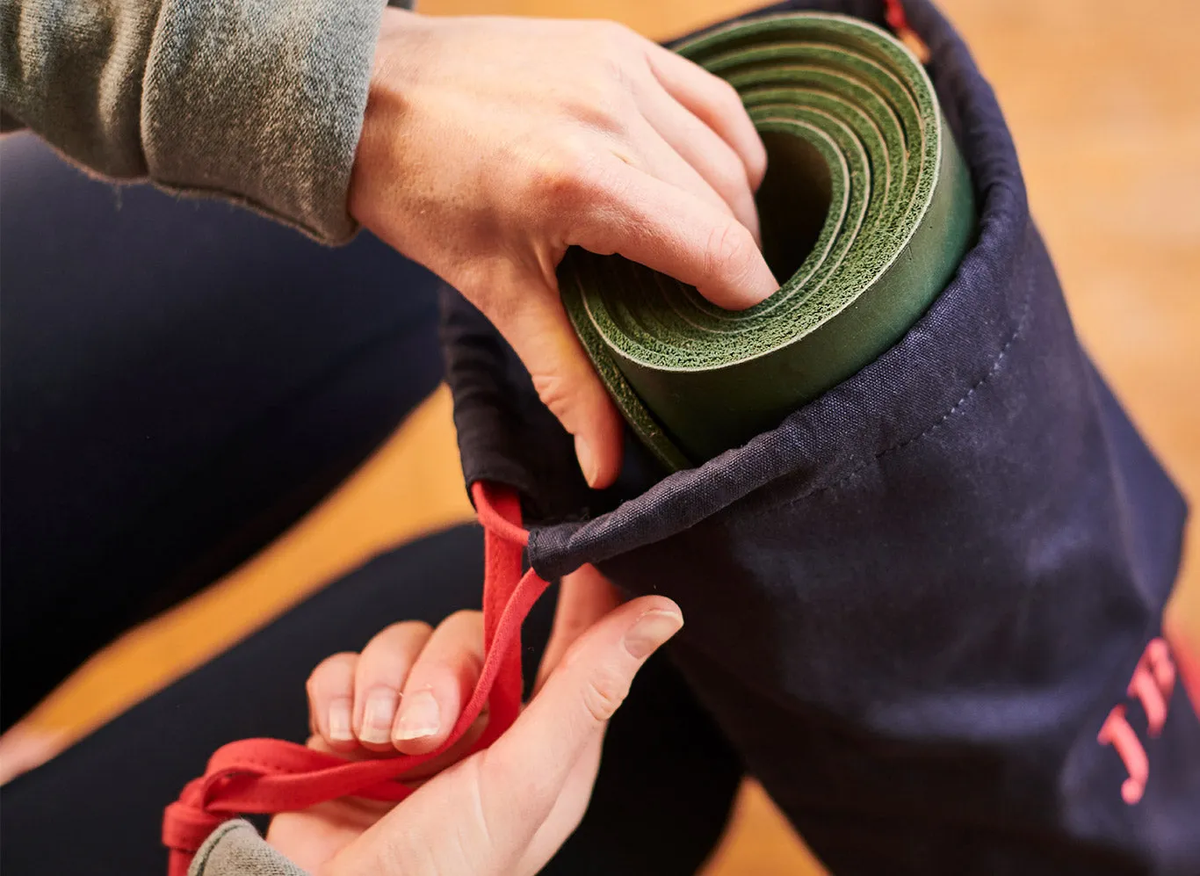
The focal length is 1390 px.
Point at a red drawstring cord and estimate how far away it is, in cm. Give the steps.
Location: (378, 778)
Opposite edges: (169, 872), (540, 580)
Size in the image = √((540 − 169)² + (872 − 580)²) = 472 px
True size ≈ 13.4 cm
Distance from the camera = focal length × true size ÷ size in the image = 1390 × 13.4 ÷ 472 = 39.5 cm
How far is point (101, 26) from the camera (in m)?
0.403
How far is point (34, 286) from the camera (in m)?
0.500
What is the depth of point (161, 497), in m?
0.512
